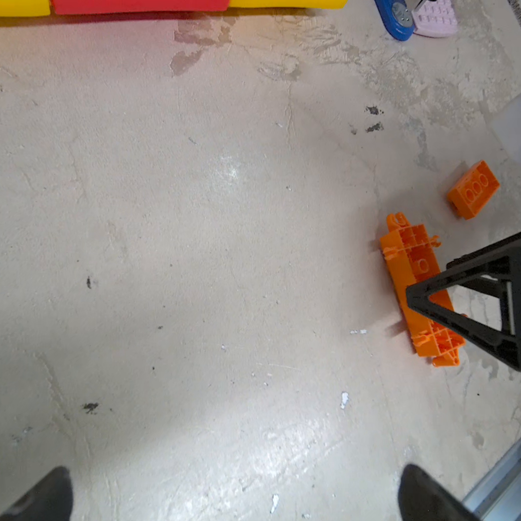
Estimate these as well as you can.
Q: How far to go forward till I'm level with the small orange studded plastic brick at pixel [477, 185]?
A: 27.6 cm.
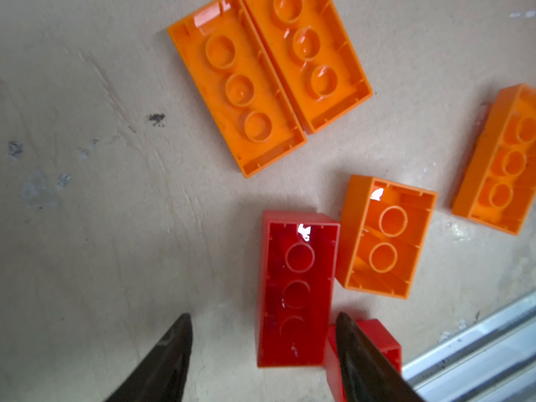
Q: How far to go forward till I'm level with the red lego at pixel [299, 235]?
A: 1.9 cm.
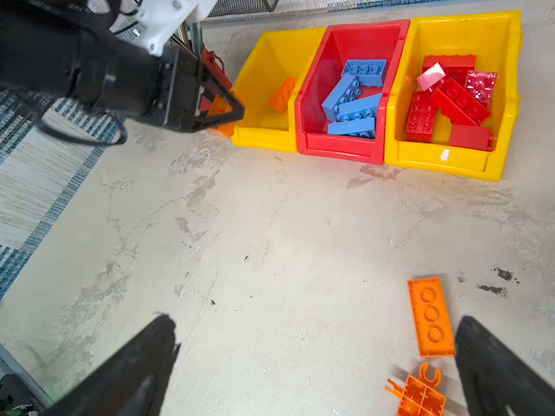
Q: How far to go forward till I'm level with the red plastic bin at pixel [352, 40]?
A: 39.8 cm.
